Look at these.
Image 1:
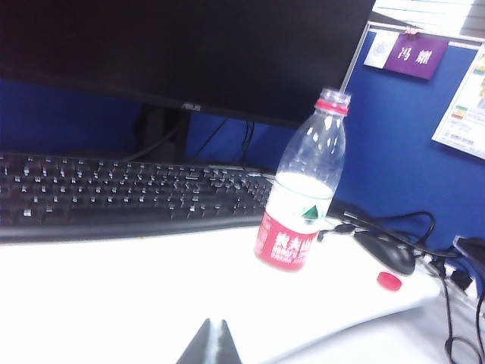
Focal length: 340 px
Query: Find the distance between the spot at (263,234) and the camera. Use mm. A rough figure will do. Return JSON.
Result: {"result_mm": 368}
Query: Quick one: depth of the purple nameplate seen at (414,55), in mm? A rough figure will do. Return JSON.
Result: {"result_mm": 752}
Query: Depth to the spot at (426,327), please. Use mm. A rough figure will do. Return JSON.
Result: {"result_mm": 494}
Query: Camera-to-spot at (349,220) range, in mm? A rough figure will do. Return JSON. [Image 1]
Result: {"result_mm": 646}
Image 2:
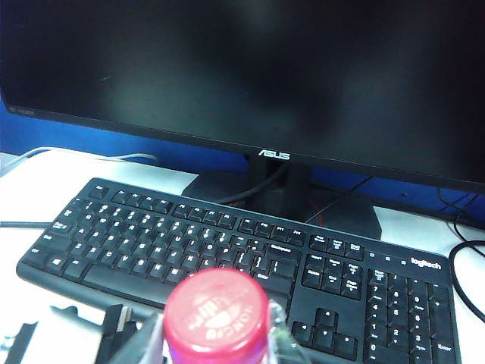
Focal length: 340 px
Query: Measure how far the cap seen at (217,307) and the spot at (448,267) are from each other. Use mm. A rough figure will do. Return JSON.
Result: {"result_mm": 357}
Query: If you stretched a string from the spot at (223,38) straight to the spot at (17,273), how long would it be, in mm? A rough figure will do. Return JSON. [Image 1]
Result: {"result_mm": 372}
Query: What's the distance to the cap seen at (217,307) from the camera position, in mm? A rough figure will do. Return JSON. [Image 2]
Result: {"result_mm": 98}
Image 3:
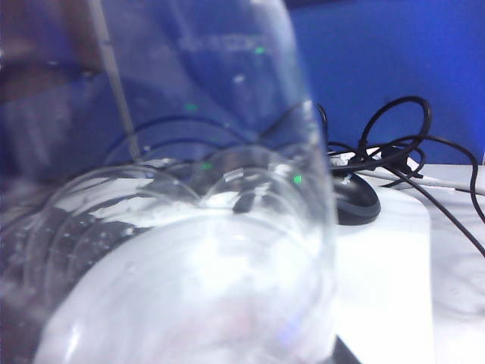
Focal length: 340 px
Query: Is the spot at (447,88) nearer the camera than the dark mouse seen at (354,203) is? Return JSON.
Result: {"result": false}
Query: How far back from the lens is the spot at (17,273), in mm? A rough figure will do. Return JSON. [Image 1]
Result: {"result_mm": 299}
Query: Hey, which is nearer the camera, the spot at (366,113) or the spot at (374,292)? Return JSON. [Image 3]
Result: {"result": "spot at (374,292)"}
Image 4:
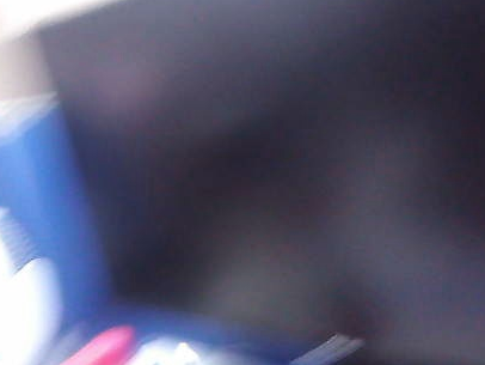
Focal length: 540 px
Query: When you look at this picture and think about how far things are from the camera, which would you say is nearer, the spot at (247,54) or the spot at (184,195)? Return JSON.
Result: {"result": "spot at (247,54)"}
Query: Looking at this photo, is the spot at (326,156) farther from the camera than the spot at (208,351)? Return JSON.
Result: {"result": false}
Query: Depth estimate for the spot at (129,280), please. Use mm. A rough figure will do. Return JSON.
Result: {"result_mm": 606}
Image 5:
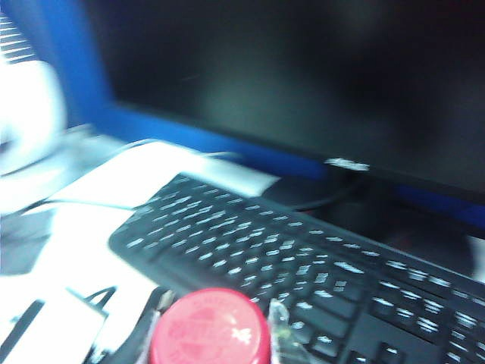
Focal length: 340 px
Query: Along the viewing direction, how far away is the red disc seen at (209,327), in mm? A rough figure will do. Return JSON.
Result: {"result_mm": 88}
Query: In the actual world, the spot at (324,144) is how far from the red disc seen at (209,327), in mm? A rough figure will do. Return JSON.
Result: {"result_mm": 245}
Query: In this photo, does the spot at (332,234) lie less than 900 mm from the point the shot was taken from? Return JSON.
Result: {"result": true}
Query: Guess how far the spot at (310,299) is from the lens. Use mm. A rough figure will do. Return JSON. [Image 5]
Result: {"result_mm": 328}
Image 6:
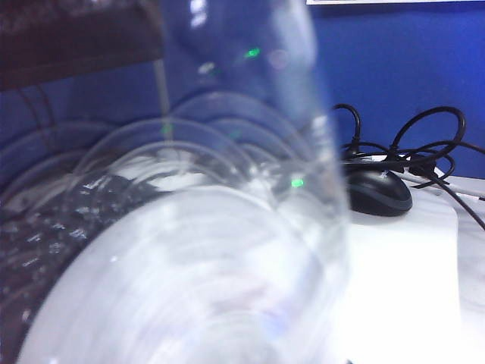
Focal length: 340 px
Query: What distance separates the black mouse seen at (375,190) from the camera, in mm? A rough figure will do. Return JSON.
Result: {"result_mm": 311}
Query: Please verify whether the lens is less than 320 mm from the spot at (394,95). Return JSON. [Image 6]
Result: {"result": false}
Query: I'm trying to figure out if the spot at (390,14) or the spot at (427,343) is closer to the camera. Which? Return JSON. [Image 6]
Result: {"result": "spot at (427,343)"}
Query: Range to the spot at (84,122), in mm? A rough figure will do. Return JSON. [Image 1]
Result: {"result_mm": 560}
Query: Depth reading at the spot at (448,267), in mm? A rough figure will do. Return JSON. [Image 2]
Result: {"result_mm": 371}
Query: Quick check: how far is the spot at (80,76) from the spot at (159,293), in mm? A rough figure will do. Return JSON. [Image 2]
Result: {"result_mm": 227}
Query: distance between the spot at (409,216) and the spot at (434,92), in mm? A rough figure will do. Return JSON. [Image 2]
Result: {"result_mm": 265}
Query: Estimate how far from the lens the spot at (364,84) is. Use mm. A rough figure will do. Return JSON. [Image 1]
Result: {"result_mm": 852}
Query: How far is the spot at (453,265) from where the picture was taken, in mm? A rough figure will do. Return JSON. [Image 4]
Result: {"result_mm": 396}
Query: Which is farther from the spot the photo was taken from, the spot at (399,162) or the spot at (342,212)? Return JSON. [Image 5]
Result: {"result": "spot at (342,212)"}
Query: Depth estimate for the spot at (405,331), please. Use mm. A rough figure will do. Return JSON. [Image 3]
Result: {"result_mm": 204}
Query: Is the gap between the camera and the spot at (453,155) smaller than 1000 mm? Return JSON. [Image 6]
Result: {"result": true}
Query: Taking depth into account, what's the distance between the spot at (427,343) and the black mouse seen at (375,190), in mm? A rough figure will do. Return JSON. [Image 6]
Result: {"result_mm": 138}
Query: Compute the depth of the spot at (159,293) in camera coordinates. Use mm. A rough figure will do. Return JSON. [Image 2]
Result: {"result_mm": 343}
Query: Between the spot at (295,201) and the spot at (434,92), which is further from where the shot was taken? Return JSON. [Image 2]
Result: {"result": "spot at (295,201)"}
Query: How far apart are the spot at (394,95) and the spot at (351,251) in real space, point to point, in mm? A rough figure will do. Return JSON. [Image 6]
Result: {"result_mm": 293}
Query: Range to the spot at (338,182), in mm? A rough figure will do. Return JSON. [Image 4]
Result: {"result_mm": 424}
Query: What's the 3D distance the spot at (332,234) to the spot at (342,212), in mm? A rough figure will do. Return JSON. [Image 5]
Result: {"result_mm": 29}
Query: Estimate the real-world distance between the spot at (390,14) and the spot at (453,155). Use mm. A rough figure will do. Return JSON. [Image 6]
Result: {"result_mm": 206}
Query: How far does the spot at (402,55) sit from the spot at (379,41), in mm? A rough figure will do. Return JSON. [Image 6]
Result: {"result_mm": 36}
